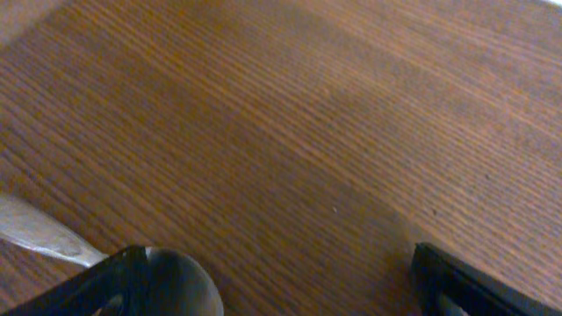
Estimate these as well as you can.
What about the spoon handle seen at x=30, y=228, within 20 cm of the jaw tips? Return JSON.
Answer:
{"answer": true}
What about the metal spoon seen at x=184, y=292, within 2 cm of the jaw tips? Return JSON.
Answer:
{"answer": false}
